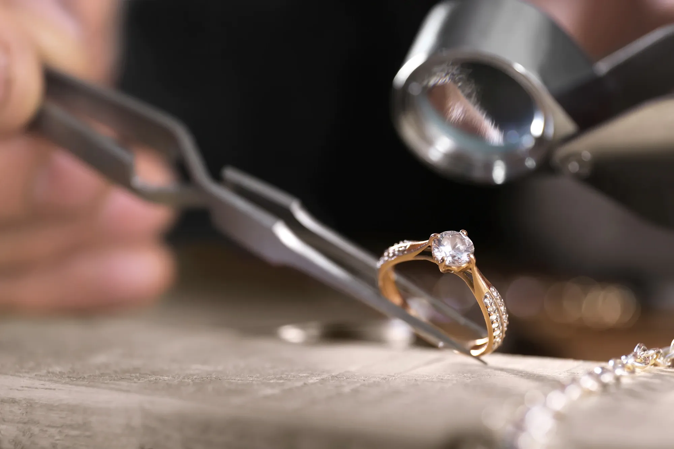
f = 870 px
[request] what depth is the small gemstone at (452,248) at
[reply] 127mm
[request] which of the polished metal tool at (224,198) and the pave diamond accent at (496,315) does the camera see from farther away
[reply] the polished metal tool
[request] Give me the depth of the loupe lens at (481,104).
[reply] 156mm
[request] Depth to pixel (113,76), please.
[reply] 200mm
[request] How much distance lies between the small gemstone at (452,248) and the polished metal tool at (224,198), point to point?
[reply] 49mm
